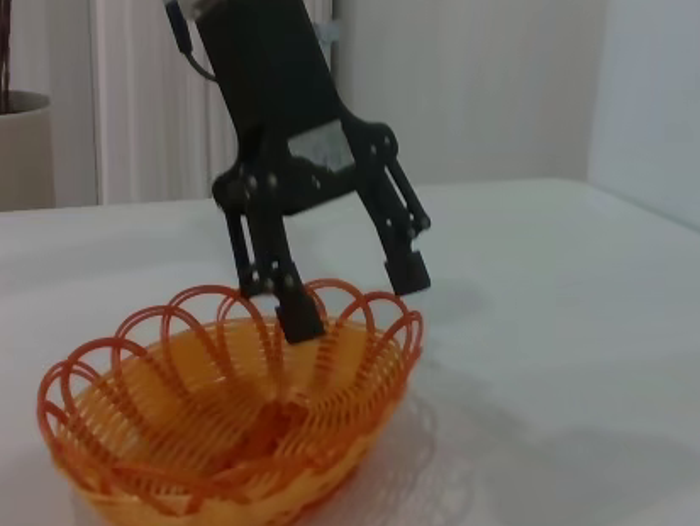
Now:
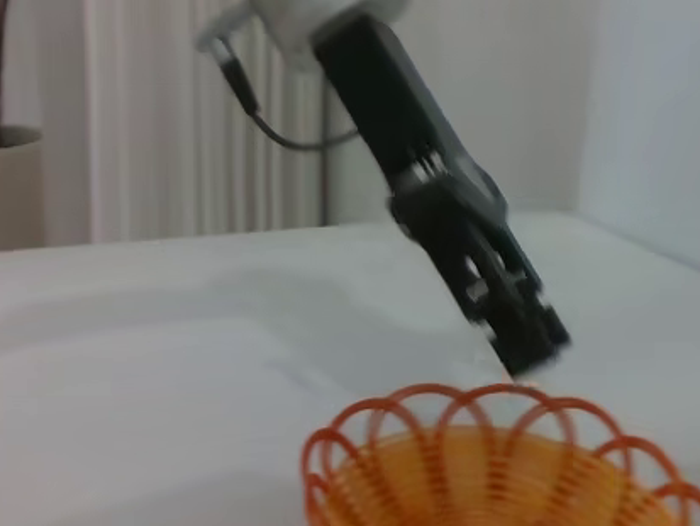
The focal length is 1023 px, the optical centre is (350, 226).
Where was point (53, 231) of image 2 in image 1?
[62, 195]
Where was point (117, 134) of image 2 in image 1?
[125, 100]
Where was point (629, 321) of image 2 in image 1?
[635, 284]
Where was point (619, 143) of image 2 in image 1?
[627, 108]
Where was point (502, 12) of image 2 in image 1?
out of view
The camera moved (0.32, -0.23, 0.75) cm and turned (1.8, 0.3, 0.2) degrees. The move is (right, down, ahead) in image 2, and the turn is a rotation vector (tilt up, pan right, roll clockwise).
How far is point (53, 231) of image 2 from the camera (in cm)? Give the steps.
Match in image 1: (62, 195)
Lens distortion: small
With the camera's turn undone = (62, 195) rotated by (-1.8, -0.3, -0.2) degrees = (56, 228)
Shift in x = 56 - 53 = 3 px, too small to triangulate
Depth by eye ~ 184.9 cm
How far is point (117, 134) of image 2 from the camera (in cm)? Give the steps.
Match in image 1: (125, 100)
Lens distortion: small
With the camera's turn undone = (125, 100) rotated by (-1.8, -0.3, -0.2) degrees = (120, 133)
Shift in x = 120 - 117 = 3 px, too small to triangulate
Depth by eye ~ 165.6 cm
